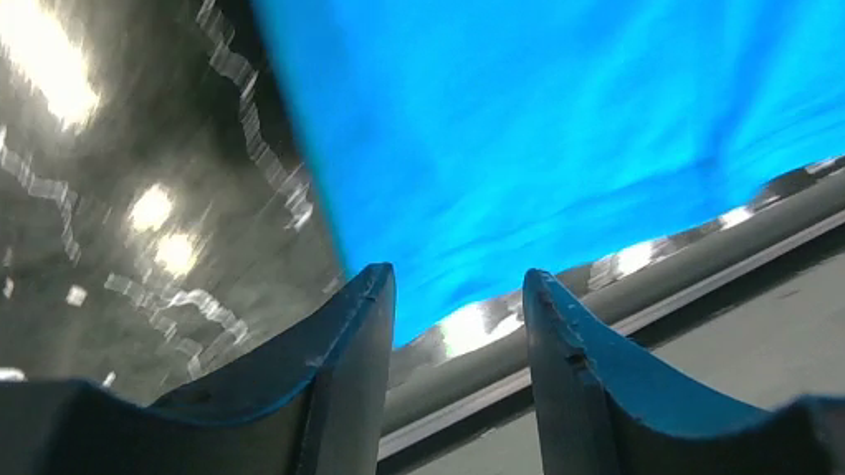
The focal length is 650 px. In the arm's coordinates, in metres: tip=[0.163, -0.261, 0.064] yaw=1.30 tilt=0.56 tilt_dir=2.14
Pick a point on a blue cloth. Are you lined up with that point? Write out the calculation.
Blue cloth: at (561, 22)
Where the gripper would land: (396, 198)
Error right in the picture ≈ 0.050 m
Error up in the picture ≈ 0.048 m
Picture right, in the arm's axes = (cos(yaw), sin(yaw)) = (cos(1.30), sin(1.30)) = (0.267, 0.964)
Picture up, in the arm's axes = (-sin(yaw), cos(yaw)) = (-0.964, 0.267)
Move = error right × picture right + error up × picture up = 0.050 × (0.267, 0.964) + 0.048 × (-0.964, 0.267) = (-0.033, 0.061) m
Target = tip + move = (0.163, -0.261) + (-0.033, 0.061) = (0.130, -0.200) m
Distance to move = √((-0.033)² + 0.061²) = 0.069 m
Lined up (within 0.02 m)? 0.069 ≥ 0.02, so no
